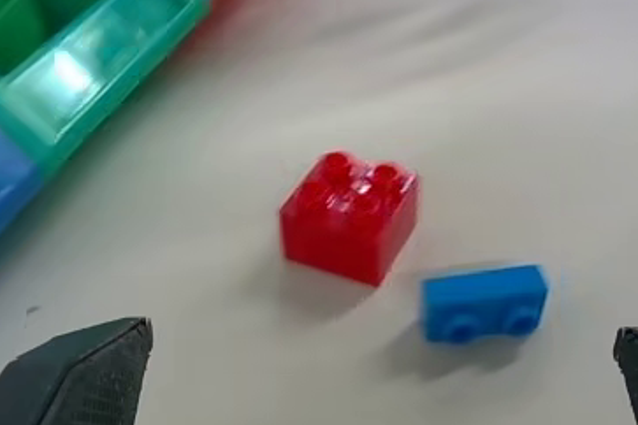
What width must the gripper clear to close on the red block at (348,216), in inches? 1.5 in
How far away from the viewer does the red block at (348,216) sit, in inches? 7.7 in
